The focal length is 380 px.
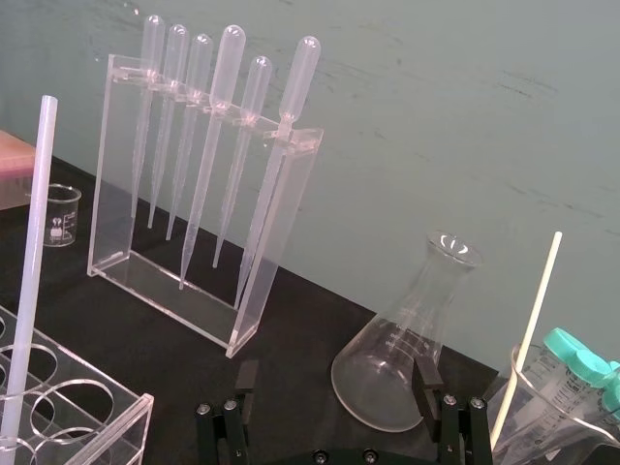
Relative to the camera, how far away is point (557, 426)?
24.5 centimetres

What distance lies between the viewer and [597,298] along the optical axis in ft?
1.93

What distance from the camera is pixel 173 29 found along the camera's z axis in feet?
0.83

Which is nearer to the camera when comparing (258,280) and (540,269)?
(258,280)

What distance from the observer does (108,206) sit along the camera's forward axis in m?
0.32

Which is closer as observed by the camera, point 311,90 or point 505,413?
point 505,413

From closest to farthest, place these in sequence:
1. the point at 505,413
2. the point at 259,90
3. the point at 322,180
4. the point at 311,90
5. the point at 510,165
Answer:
the point at 259,90
the point at 505,413
the point at 510,165
the point at 311,90
the point at 322,180

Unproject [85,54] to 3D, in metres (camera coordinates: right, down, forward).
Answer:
(-0.462, -0.373, 0.765)

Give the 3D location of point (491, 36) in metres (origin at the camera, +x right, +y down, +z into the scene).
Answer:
(0.248, -0.282, 0.526)

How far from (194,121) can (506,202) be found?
1.635ft

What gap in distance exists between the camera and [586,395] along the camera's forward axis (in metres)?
0.25

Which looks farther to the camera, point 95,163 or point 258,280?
point 95,163

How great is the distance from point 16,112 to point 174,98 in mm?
879

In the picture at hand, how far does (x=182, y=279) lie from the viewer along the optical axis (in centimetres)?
32.7

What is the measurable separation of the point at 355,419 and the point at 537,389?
132mm

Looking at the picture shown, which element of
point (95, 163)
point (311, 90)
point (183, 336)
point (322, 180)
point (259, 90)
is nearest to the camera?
point (259, 90)

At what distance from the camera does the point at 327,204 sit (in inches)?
27.20

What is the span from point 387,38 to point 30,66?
0.77 metres

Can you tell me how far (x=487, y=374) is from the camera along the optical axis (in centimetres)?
41.1

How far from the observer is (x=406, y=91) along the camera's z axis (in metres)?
0.59

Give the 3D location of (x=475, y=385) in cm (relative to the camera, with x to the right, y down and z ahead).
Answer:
(16.6, 15.1, 39.0)

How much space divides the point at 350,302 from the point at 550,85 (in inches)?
16.20

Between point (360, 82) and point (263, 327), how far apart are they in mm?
434
